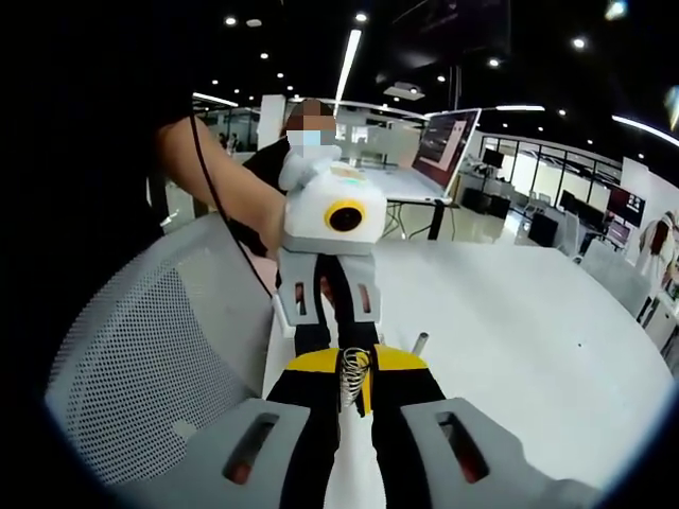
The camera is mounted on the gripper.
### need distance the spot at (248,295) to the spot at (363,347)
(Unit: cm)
Approx. 21 cm

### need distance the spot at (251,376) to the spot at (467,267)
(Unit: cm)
Approx. 54 cm

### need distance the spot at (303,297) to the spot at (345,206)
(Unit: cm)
Approx. 7 cm

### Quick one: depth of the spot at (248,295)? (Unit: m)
Approx. 0.29 m

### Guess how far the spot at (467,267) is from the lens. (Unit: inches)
Approx. 21 in

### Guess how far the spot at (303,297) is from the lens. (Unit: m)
Approx. 0.16 m

